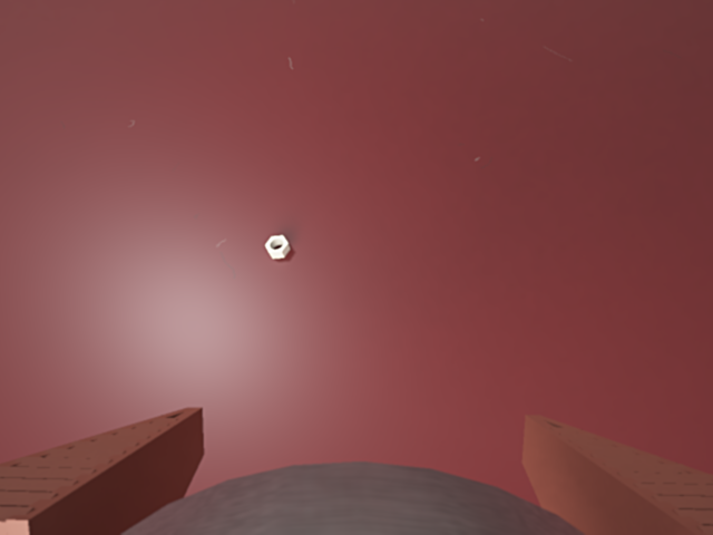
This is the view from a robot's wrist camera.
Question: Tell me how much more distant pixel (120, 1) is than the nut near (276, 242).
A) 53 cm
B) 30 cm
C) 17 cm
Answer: C

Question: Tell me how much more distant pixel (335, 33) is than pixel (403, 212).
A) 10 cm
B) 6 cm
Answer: A

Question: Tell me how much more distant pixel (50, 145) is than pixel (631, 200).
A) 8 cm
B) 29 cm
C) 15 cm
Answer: A

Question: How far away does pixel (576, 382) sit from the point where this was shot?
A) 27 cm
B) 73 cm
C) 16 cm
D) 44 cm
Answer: C

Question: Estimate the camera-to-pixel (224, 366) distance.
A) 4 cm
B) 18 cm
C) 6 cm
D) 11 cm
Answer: B

